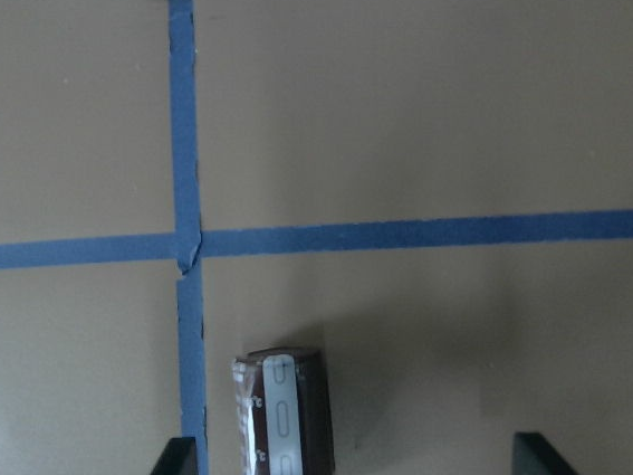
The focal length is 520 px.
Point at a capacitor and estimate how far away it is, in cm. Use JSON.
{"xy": [280, 382], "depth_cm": 15.7}
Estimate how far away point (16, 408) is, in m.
0.201
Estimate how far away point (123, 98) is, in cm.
19.8
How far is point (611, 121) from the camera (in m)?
0.175
